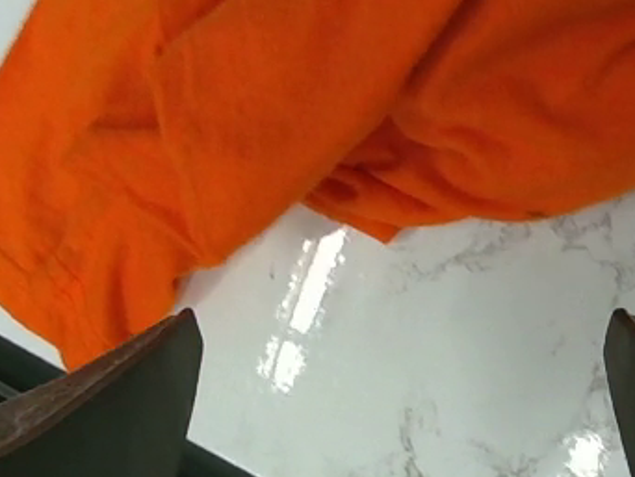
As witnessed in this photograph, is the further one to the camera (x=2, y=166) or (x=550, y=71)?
(x=2, y=166)

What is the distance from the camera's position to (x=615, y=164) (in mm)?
188

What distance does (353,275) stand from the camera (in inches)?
10.23

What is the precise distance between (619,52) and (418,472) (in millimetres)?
159

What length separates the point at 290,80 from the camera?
0.196 meters

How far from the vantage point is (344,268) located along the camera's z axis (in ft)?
0.856

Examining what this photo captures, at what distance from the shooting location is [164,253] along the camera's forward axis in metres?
0.258

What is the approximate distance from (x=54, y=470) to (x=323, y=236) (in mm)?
174

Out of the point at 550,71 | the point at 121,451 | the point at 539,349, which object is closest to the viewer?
the point at 121,451

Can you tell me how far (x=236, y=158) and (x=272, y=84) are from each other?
23 mm

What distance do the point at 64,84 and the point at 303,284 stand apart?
120 millimetres

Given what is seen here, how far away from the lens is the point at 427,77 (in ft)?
0.617

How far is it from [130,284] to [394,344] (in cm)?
9.9

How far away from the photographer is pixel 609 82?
0.182 m

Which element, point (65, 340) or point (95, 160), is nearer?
point (95, 160)

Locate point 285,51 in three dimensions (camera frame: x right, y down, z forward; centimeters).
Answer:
(-0.8, -5.0, 19.6)

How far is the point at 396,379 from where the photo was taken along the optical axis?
0.846 ft

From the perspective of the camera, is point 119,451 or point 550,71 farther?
point 550,71

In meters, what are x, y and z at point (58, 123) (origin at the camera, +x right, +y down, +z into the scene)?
(-0.098, -0.044, 0.292)

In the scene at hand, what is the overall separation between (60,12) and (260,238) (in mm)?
111

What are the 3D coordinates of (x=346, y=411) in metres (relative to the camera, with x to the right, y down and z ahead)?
(0.011, 0.063, 0.266)

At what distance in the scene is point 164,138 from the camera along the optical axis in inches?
8.44

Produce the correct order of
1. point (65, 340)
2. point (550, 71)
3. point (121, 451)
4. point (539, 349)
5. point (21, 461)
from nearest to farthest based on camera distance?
point (21, 461) < point (121, 451) < point (550, 71) < point (539, 349) < point (65, 340)
